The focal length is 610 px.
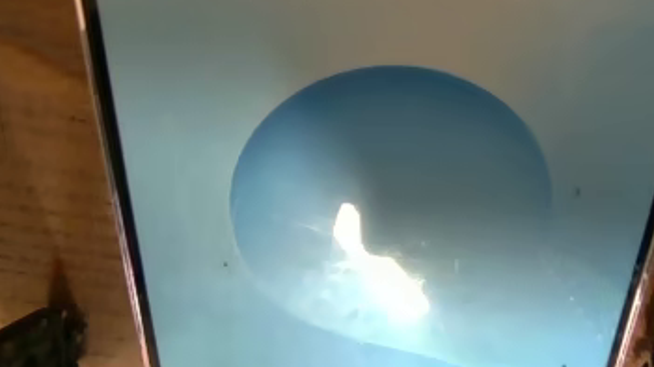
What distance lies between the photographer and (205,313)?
0.287 ft

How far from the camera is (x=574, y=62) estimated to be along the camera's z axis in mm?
68

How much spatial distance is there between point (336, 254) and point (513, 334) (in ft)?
0.097

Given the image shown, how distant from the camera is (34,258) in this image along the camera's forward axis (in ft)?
0.297

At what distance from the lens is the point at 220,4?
0.067m

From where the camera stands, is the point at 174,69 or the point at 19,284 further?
the point at 19,284

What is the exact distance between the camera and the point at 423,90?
7.0 cm

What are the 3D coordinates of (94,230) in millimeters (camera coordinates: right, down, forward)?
(-33, 6, 88)

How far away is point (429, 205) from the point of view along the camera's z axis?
78mm

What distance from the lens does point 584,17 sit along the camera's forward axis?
0.066 meters

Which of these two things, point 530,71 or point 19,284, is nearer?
point 530,71

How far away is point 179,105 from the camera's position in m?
0.073

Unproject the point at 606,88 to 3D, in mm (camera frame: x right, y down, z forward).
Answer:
(33, -11, 70)

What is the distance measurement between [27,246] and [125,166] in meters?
0.024

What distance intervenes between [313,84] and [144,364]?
0.178ft

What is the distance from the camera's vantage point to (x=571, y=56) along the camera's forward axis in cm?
6.8

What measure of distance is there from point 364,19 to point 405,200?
24 millimetres

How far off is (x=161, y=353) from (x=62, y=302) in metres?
0.017

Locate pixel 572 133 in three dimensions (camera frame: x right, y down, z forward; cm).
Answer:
(3.0, -0.6, 7.3)
